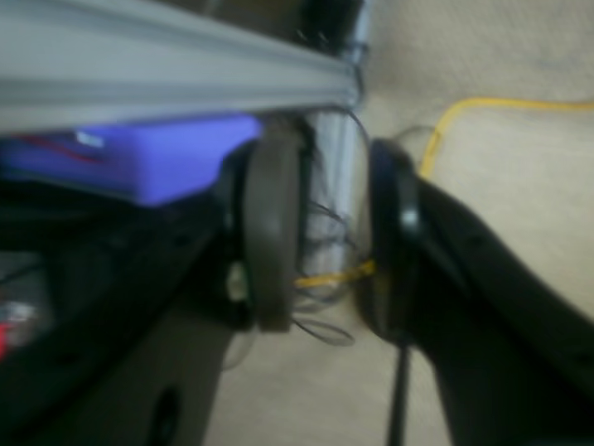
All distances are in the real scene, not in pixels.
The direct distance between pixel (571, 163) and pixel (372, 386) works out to 60.6 cm.
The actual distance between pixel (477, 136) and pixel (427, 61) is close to 16.0 cm.
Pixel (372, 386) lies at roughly 100.0 cm from the camera.
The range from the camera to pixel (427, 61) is 77.0 cm.
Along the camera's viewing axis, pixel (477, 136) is 78.0 cm out.
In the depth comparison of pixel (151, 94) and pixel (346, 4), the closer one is pixel (151, 94).
